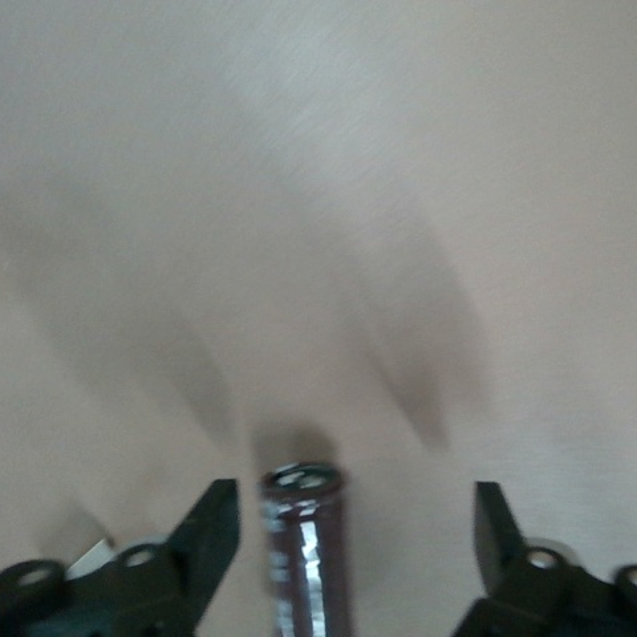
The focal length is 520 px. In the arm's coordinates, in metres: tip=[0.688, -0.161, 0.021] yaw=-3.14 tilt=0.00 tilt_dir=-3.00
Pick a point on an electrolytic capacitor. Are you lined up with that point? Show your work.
Electrolytic capacitor: at (301, 494)
Where the gripper would land: (359, 488)
Error right in the image ≈ -0.018 m
Error up in the image ≈ 0.007 m
Image right, in the arm's axes = (cos(yaw), sin(yaw)) = (cos(-3.14), sin(-3.14)) = (-1.000, -0.002)
Image up, in the arm's axes = (-sin(yaw), cos(yaw)) = (0.002, -1.000)
Move = error right × image right + error up × image up = -0.018 × (-1.000, -0.002) + 0.007 × (0.002, -1.000) = (0.018, -0.007) m
Target = tip + move = (0.688, -0.161) + (0.018, -0.007) = (0.706, -0.168) m
Distance to move = √(0.018² + (-0.007)²) = 0.019 m
Lined up (within 0.02 m)? 0.019 < 0.02, so yes
